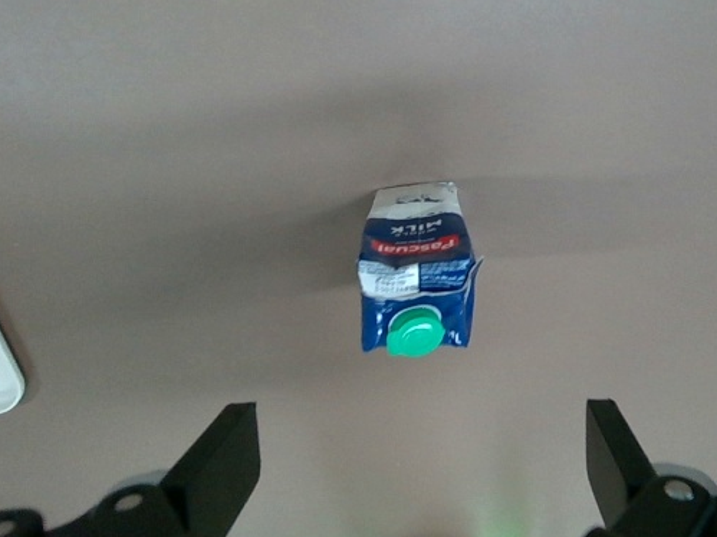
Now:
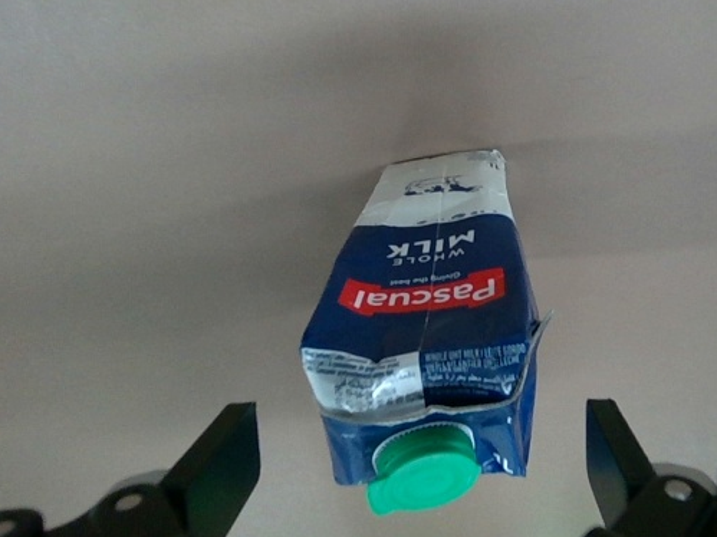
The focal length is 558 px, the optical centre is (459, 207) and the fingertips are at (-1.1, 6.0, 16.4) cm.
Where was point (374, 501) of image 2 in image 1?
[391, 344]
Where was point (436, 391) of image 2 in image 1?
[424, 285]
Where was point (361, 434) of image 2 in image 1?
[386, 305]
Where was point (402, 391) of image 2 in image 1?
[408, 283]
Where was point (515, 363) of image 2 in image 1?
[464, 269]
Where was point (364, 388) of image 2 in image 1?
[390, 279]
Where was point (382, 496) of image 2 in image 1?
[395, 341]
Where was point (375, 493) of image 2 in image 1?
[392, 339]
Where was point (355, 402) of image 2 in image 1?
[385, 288]
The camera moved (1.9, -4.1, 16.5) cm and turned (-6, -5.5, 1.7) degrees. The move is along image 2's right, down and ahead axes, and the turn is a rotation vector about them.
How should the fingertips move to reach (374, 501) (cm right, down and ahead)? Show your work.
In image 1: (391, 344)
Lens distortion: small
Without the rotation = (391, 344) rotated by (6, 5.5, -1.7) degrees = (449, 284)
Disparity in y = 284 − 501 = -217 px
Pixels from centre = 284 − 207 = 77 px
Depth = (focal length × move down − pixels from centre × move ahead) / disparity = (558 × (-4.1) − 77 × 16.5) / (-217) = (-2287.8 − 1270.5) / (-217) = -3558.3 / (-217) = 16.4 cm
Right of the camera = (x − centre x) × depth / focal length = (374 − 459) × 16.4 / 558 = -2.5 cm
Down from the camera = (y − centre y) × depth / focal length = (501 − 207) × 16.4 / 558 = 8.6 cm
From the fingertips = (right, down, depth) − fingertips = (-2.5, 8.6, 16.4) − (-1.1, 6.0, 16.4) = (-1.4, 2.6, 0.0) cm
Between the fingers? no
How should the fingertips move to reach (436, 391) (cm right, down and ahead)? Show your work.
In image 1: (424, 285)
Lens distortion: small
Without the rotation = (424, 285) rotated by (6, 5.5, -1.7) degrees = (479, 226)
Disparity in y = 226 − 391 = -165 px
Pixels from centre = 226 − 207 = 19 px
Depth = (focal length × move down − pixels from centre × move ahead) / disparity = (558 × (-4.1) − 19 × 16.5) / (-165) = (-2287.8 − 313.5) / (-165) = -2601.3 / (-165) = 15.8 cm
Right of the camera = (x − centre x) × depth / focal length = (436 − 459) × 15.8 / 558 = -0.7 cm
Down from the camera = (y − centre y) × depth / focal length = (391 − 207) × 15.8 / 558 = 5.2 cm
From the fingertips = (right, down, depth) − fingertips = (-0.7, 5.2, 15.8) − (-1.1, 6.0, 16.4) = (0.4, -0.8, -0.6) cm
Between the fingers? yes
